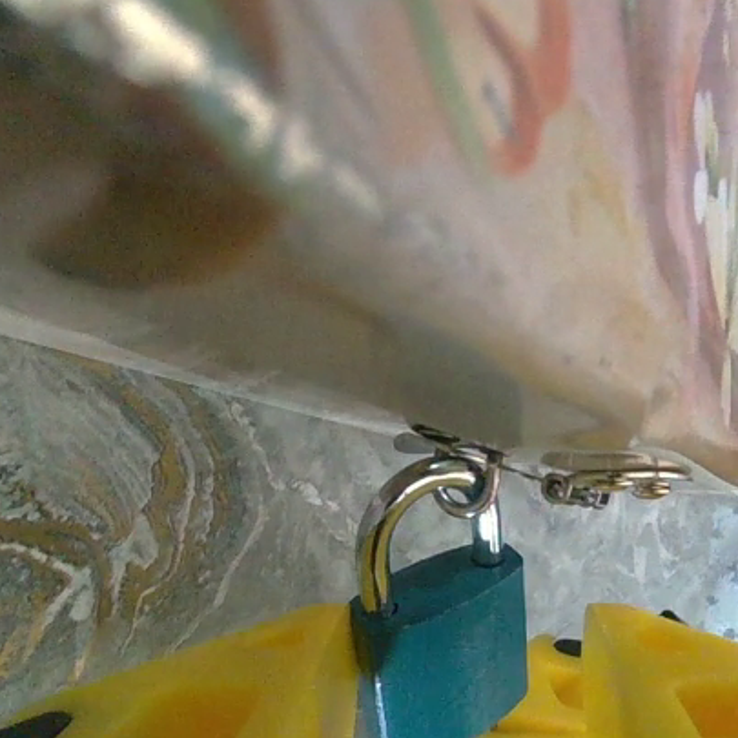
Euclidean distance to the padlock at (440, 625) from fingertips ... 0.6cm
